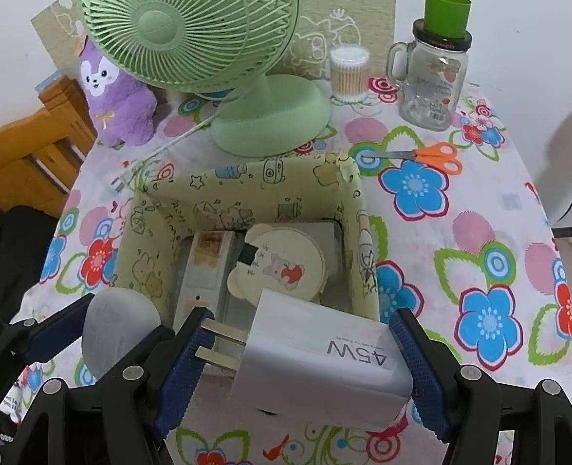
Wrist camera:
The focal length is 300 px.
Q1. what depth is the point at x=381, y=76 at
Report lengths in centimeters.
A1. Around 43.2 centimeters.

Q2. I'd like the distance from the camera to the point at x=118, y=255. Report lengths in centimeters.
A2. Around 21.8 centimeters.

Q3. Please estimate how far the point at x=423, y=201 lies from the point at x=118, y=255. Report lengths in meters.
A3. Around 0.306 meters.

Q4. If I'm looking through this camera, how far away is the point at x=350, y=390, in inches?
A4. Around 3.2 inches.

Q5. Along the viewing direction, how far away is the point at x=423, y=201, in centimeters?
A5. Around 30.5 centimeters.

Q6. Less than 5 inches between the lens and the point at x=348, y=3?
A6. No.

